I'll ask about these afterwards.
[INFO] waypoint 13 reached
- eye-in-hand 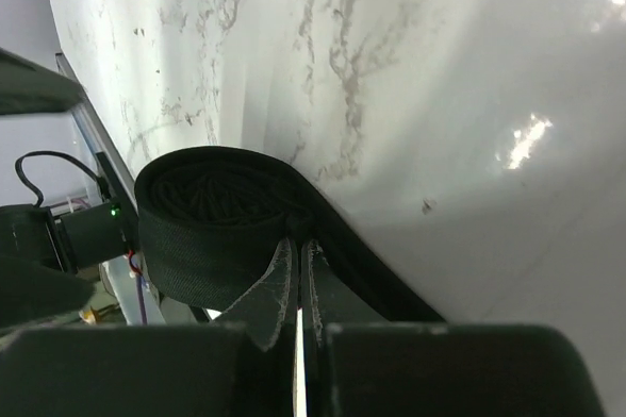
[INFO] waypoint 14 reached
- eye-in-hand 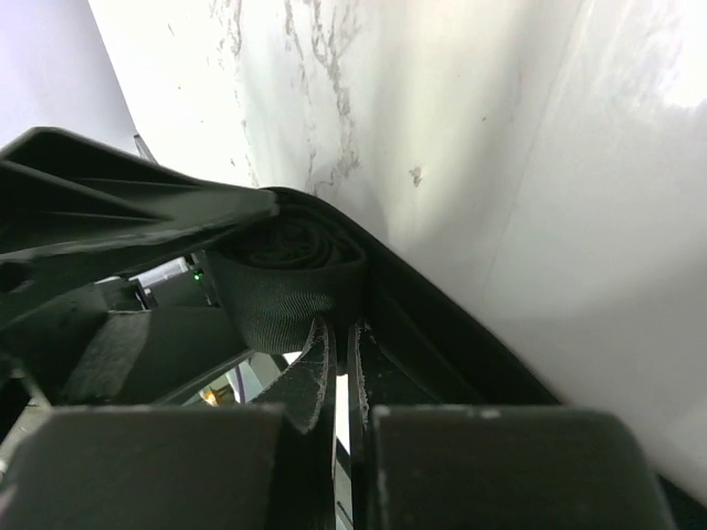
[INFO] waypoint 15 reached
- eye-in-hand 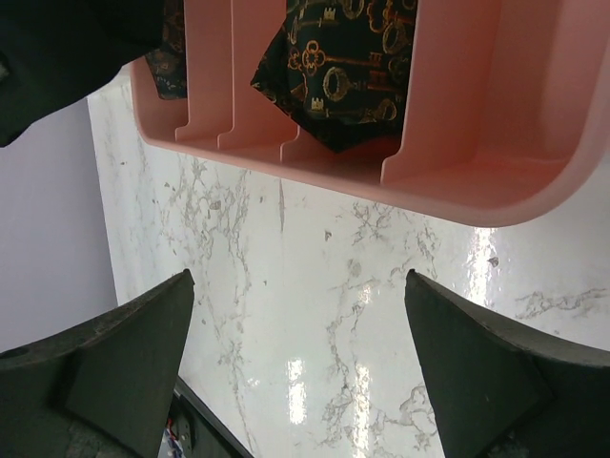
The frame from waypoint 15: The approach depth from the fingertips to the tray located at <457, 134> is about 5.7 cm.
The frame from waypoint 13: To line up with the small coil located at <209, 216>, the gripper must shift left.
